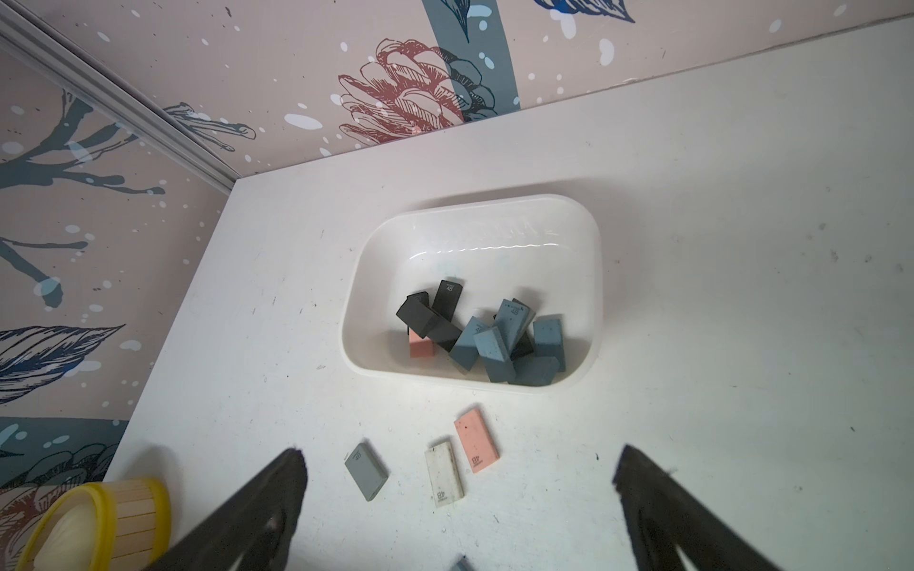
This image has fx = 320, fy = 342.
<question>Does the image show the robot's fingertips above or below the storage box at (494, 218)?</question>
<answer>below</answer>
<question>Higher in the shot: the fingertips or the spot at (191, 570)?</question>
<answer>the fingertips</answer>
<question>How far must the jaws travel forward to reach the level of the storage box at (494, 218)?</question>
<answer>10.0 inches</answer>
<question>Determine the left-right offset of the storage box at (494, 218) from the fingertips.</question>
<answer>1.3 inches right</answer>
